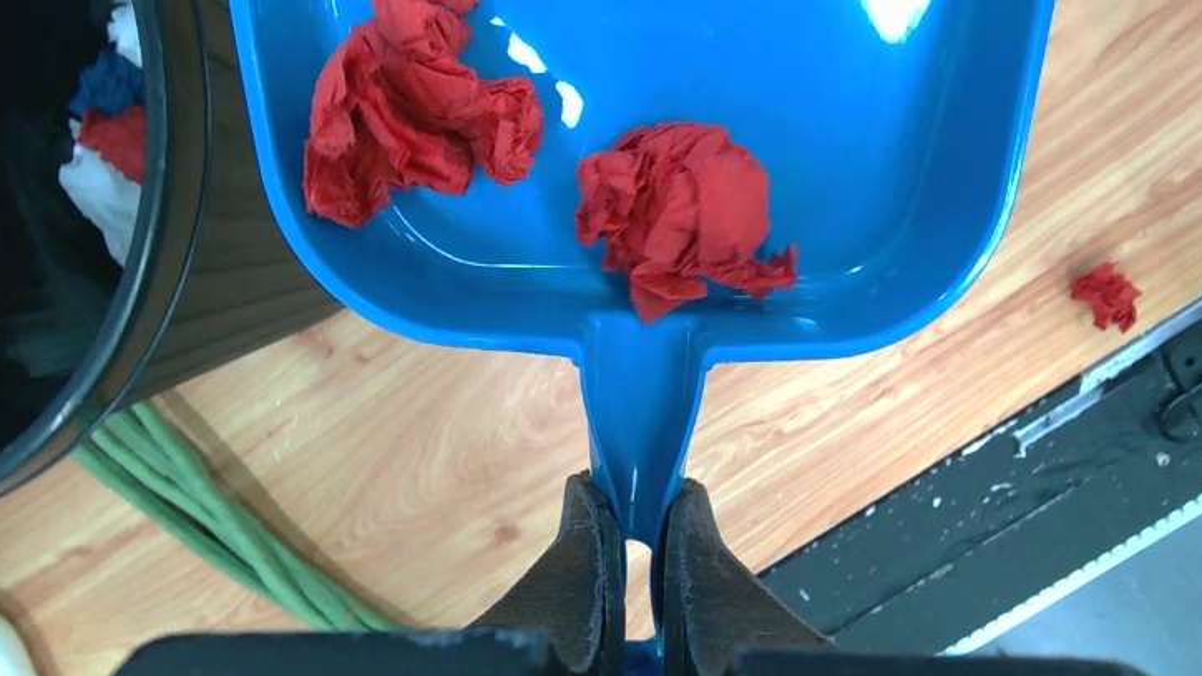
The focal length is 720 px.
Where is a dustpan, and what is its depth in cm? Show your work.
Pixel: (872, 92)
Edges: (314, 274), (977, 274)
Size in the image = 977 - 314 = 663 px
Physical size ~ 10.5 cm
Distance = focal length * physical size / size in the image = 720 * 10.5 / 663 = 11.4 cm
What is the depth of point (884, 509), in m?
0.469
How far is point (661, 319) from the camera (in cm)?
12.2
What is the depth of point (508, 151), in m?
0.122
